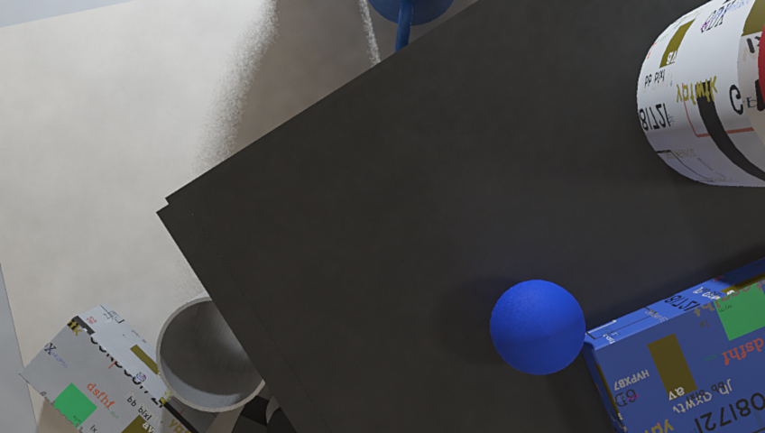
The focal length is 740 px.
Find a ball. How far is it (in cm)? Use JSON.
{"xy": [538, 327], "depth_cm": 31.7}
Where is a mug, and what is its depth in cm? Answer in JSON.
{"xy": [406, 7], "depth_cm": 55.1}
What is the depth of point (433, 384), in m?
0.36
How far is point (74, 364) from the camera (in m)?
0.58
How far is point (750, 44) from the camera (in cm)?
24.6
